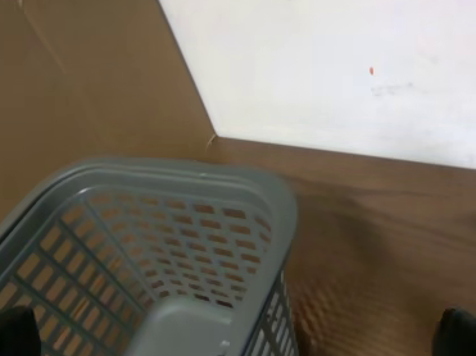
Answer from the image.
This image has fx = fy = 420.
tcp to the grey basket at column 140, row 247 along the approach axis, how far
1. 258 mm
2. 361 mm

2. 361 mm

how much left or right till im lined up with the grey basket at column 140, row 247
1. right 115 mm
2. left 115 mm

2. left 115 mm

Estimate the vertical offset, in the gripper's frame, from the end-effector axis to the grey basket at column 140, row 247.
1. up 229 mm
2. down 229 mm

2. down 229 mm

